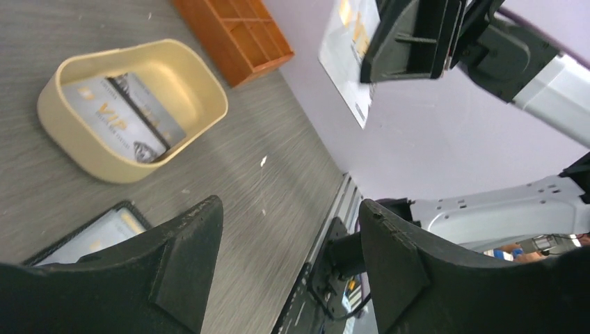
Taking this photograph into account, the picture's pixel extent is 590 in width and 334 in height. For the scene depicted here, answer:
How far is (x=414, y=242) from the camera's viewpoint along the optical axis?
0.287 ft

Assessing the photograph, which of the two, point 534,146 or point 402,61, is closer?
point 402,61

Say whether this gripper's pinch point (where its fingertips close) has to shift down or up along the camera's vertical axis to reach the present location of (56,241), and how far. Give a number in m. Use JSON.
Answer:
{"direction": "down", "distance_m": 0.031}

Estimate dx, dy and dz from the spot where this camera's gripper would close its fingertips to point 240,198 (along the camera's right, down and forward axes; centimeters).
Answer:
(-6.6, 1.9, 22.9)

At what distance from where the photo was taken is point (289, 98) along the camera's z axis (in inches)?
26.40

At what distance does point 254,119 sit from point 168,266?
1.397 feet

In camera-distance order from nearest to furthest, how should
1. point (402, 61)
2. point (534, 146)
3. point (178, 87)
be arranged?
point (402, 61) < point (178, 87) < point (534, 146)

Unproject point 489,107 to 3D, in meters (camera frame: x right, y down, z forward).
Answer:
(0.404, -0.128, 0.619)

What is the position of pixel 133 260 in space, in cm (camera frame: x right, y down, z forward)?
(-3.9, 2.2, 7.3)

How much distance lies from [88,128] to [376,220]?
0.201m

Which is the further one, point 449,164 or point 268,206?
point 449,164

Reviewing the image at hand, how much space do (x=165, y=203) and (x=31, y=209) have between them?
101 mm

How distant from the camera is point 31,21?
25.4 centimetres

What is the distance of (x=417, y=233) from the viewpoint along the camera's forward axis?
9.6cm

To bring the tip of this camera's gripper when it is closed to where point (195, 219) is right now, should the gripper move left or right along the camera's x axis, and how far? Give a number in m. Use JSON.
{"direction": "left", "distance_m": 0.035}

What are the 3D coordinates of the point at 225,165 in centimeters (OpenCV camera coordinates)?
(-8.8, -0.4, 38.2)

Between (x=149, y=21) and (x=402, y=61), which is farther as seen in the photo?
(x=149, y=21)

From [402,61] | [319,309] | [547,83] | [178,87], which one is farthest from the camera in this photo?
[319,309]

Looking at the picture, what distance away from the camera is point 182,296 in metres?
0.098

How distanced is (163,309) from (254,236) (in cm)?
28.8

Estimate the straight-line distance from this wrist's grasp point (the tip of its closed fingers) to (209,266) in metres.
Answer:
0.047

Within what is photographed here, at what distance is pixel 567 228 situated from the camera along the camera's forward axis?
0.353 metres

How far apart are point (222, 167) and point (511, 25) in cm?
32.5

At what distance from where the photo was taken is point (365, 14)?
147 mm

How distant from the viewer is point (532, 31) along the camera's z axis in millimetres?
256

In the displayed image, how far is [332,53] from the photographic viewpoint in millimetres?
135

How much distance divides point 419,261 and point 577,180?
424 mm
